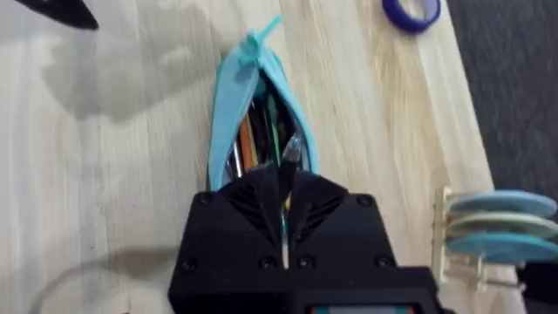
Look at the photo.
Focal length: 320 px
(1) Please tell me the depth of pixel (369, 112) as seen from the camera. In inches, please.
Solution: 17.9 inches
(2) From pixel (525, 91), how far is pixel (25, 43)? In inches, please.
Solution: 92.8 inches
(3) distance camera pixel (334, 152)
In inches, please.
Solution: 16.6 inches
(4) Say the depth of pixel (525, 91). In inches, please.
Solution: 75.4 inches
